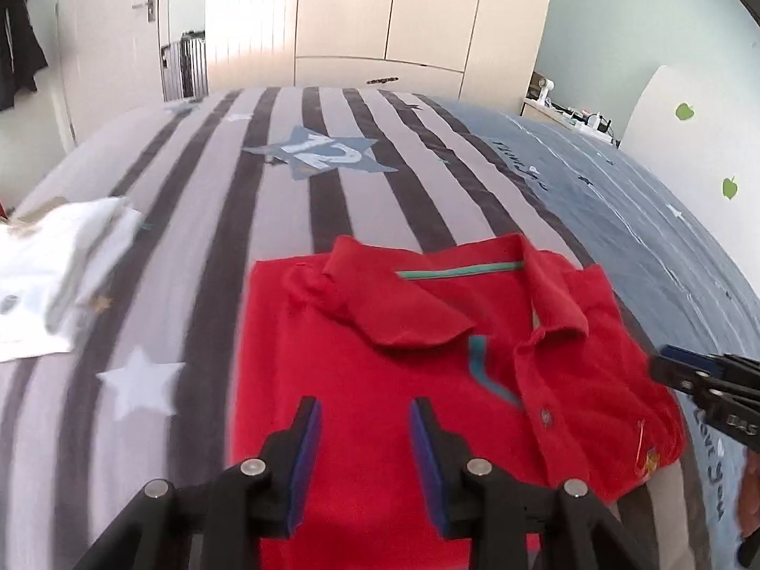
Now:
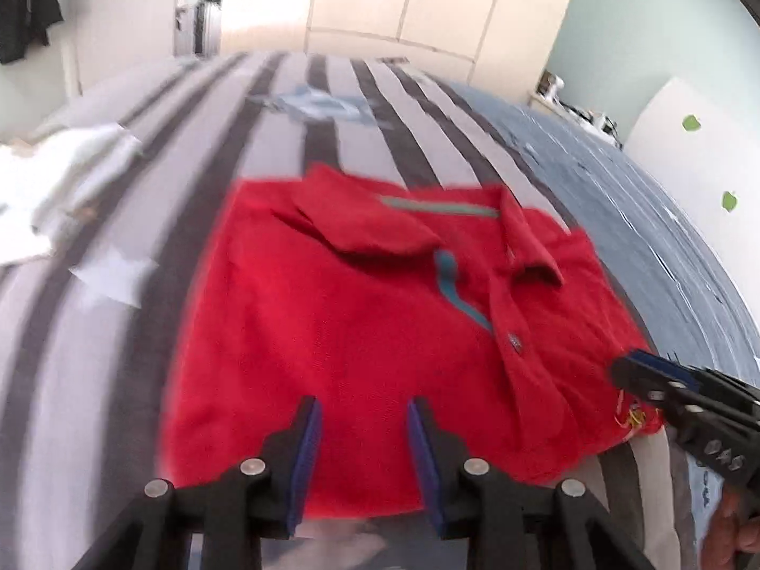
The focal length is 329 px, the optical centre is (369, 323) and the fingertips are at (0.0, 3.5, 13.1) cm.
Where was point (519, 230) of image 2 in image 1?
[546, 294]
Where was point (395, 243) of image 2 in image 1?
[428, 330]
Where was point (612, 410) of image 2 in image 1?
[631, 460]
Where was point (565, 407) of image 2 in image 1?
[590, 469]
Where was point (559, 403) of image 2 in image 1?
[585, 466]
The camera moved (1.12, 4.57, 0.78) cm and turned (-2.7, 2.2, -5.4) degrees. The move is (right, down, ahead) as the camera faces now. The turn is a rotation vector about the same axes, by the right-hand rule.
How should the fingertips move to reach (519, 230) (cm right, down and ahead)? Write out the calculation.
Same point in image 1: (546, 294)
Lens distortion: too large to triangulate
Estimated depth: about 22.1 cm
Right of the camera: about 11.2 cm
Down from the camera: about -6.9 cm
Offset = (right, down, depth) - fingertips = (11.2, -6.9, 22.1) - (0.0, 3.5, 13.1) = (11.2, -10.4, 9.0) cm
Between the fingers? no
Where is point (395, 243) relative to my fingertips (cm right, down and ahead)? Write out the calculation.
Same point in image 1: (428, 330)
Lens distortion: small
Corrected for the turn = (428, 330) rotated by (2.7, -2.2, 5.4) degrees = (415, 319)
Shift in y = 319 - 243 = 76 px
Pixels from centre = 319 - 323 = -4 px
Depth = (focal length * move down - pixels from centre * move ahead) / shift = (329 * 4.57 - (-4) * 0.78) / 76 = (1503.53 - (-3.12)) / 76 = 1506.65 / 76 = 19.8 cm
Right of the camera = (x - centre x) * depth / focal length = (395 - 369) * 19.8 / 329 = 1.6 cm
Down from the camera = (y - centre y) * depth / focal length = (243 - 323) * 19.8 / 329 = -4.8 cm
Offset = (right, down, depth) - fingertips = (1.6, -4.8, 19.8) - (0.0, 3.5, 13.1) = (1.6, -8.3, 6.7) cm
Between the fingers? no
